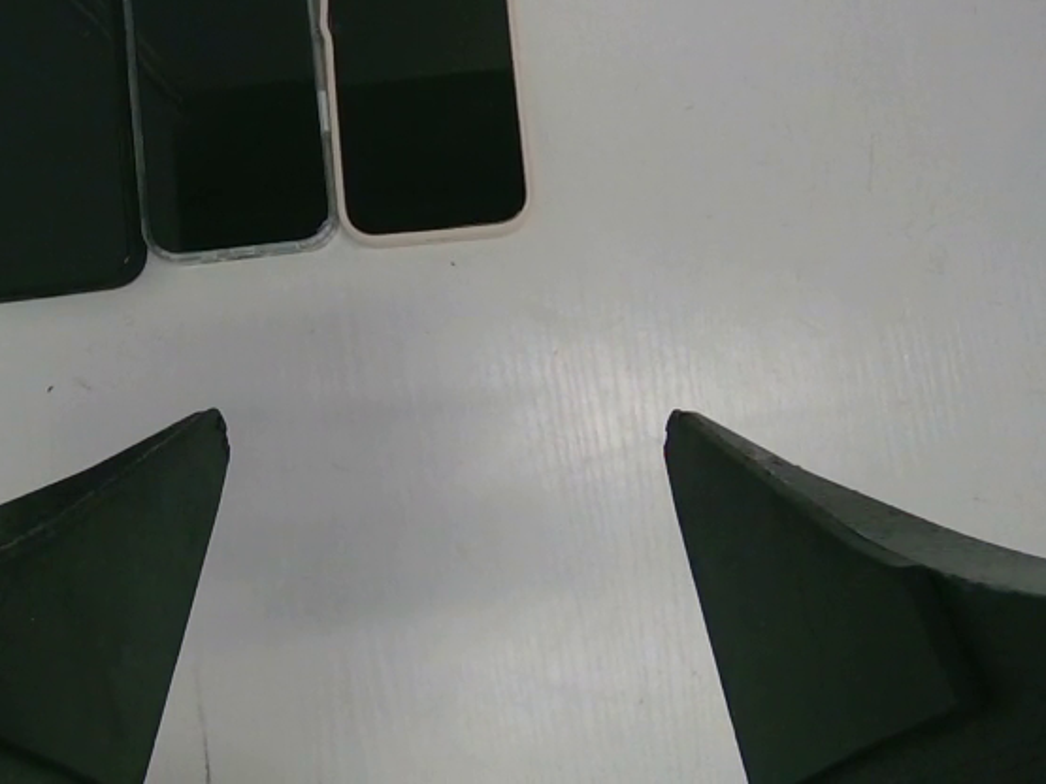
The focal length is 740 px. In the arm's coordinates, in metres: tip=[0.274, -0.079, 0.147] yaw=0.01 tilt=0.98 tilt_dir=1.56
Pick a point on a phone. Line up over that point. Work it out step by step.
Phone: pixel (23, 2)
Going straight down, the gripper lands at: (441, 421)
Offset right in the picture ≈ -0.163 m
Offset up in the picture ≈ 0.164 m
Picture right, in the arm's axes = (cos(yaw), sin(yaw)) = (cos(0.01), sin(0.01)) = (1.000, 0.010)
Picture up, in the arm's axes = (-sin(yaw), cos(yaw)) = (-0.010, 1.000)
Move = offset right * picture right + offset up * picture up = -0.163 * (1.000, 0.010) + 0.164 * (-0.010, 1.000) = (-0.165, 0.162) m
Target = tip + move = (0.274, -0.079) + (-0.165, 0.162) = (0.109, 0.083) m
Distance to move = sqrt((-0.165)^2 + 0.162^2) = 0.231 m
Lined up before moving (within 0.02 m)? 0.231 >= 0.02, so no
